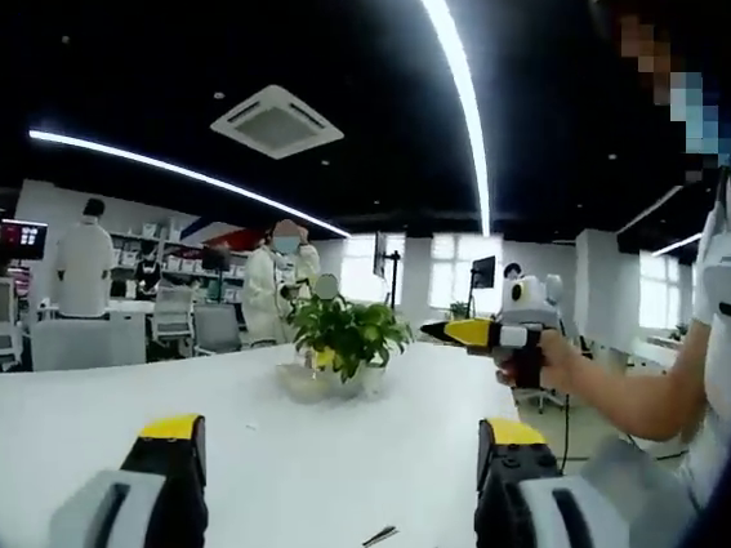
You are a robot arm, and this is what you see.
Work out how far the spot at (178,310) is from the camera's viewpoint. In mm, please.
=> 2364
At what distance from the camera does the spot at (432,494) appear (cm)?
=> 33.0
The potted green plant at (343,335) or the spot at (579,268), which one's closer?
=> potted green plant at (343,335)
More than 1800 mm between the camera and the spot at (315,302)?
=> no
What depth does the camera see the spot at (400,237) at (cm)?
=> 601.9
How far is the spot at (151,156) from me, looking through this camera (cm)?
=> 257.5
